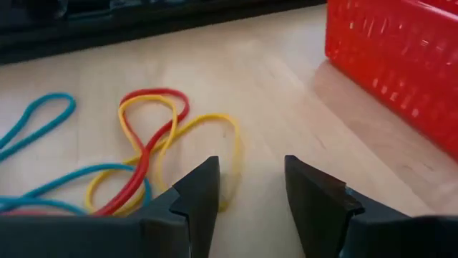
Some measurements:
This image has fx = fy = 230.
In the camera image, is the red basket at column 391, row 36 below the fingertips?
no
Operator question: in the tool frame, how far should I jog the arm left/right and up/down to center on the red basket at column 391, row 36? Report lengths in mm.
right by 79 mm and up by 61 mm
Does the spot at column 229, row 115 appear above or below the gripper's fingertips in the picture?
above
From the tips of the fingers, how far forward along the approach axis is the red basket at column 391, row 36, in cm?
about 4.1 cm
